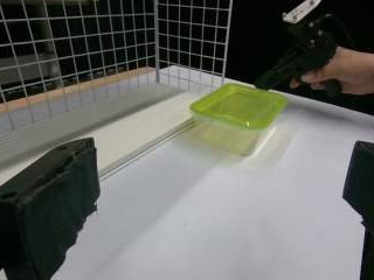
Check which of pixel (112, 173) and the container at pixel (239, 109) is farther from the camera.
container at pixel (239, 109)
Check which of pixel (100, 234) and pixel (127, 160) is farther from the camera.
pixel (127, 160)
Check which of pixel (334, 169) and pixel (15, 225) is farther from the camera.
pixel (334, 169)
